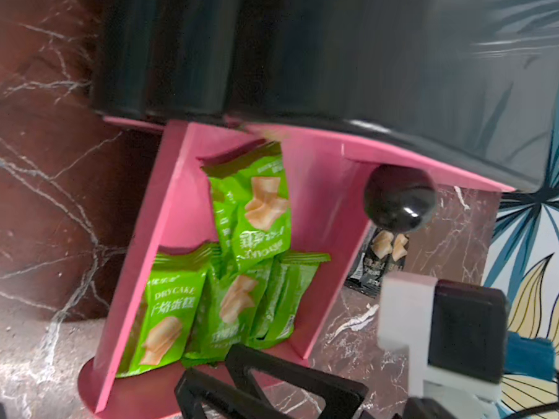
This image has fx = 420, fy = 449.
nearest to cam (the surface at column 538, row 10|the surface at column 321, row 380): the surface at column 538, row 10
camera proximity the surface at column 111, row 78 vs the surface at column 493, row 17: the surface at column 493, row 17
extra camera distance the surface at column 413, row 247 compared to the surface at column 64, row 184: 35.6 centimetres
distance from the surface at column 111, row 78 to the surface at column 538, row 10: 19.0 centimetres
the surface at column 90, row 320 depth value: 25.5 centimetres
